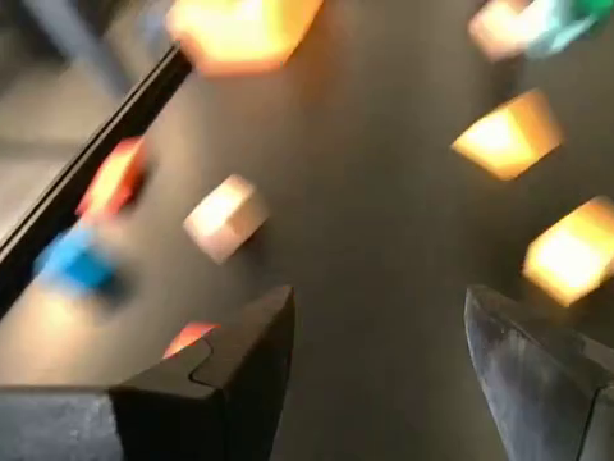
As the camera sees it, on which side, right or left, is the orange-red block at (118, 177) free to be touched without a sideways swipe also catching the tan cube at (513, 136)?
A. left
B. right
A. left

Someone told to hand over the left one of the orange-red block at (118, 177) and the tan cube at (513, 136), as seen in this photo, gives the orange-red block at (118, 177). Was that wrong?
A. yes
B. no
B. no

